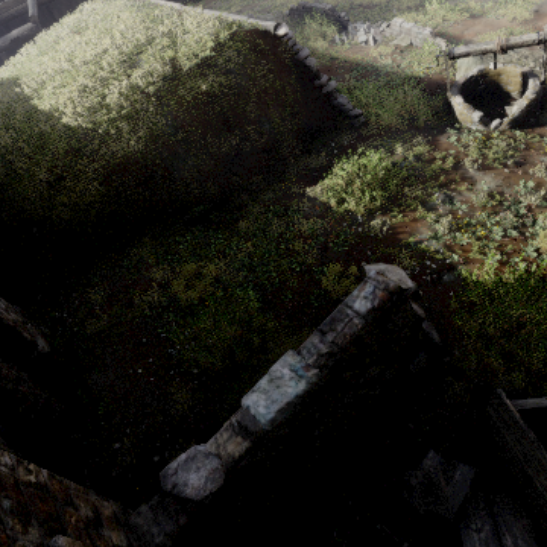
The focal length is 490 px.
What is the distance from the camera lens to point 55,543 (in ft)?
10.9

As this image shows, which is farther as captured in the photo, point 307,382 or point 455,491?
point 455,491

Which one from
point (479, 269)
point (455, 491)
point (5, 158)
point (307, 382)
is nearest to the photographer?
point (307, 382)

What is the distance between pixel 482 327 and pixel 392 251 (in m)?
2.19

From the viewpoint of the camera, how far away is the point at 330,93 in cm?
1156

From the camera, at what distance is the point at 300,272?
8818 millimetres

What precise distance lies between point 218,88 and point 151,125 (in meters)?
1.62

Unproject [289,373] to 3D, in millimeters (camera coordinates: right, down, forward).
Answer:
(176, 1008, 5145)

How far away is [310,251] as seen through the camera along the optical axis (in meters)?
9.16

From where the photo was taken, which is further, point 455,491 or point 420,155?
point 420,155

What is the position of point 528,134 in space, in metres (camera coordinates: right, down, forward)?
(5.70, -3.13, 10.44)

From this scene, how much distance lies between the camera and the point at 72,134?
10.2 metres

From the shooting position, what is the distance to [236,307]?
830 centimetres

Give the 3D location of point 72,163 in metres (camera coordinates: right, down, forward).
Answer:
(-4.02, -2.24, 9.73)

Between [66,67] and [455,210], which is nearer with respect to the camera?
[455,210]

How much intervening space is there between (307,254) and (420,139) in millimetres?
4363

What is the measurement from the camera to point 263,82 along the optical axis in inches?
412

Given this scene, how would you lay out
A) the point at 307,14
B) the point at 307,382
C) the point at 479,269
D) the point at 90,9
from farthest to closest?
1. the point at 307,14
2. the point at 90,9
3. the point at 479,269
4. the point at 307,382

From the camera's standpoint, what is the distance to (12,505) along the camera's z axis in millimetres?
3325

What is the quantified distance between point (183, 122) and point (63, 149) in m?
2.53

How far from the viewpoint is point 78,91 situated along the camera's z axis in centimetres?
1066

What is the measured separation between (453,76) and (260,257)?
8203 millimetres

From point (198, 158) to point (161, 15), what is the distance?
476 cm
